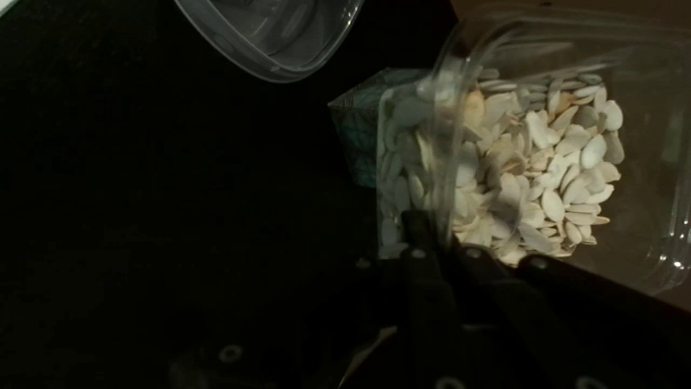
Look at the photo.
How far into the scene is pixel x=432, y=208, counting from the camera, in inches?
6.1 inches, roughly.
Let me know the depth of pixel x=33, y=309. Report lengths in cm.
Pixel x=33, y=309 sits about 29.4 centimeters away.
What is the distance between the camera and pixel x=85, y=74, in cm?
Around 28.6 centimeters.
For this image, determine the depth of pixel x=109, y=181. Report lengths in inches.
Around 12.2 inches.
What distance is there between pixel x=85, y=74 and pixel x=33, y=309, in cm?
Straight line: 17.8 centimeters.
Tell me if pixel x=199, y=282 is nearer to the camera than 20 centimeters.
No
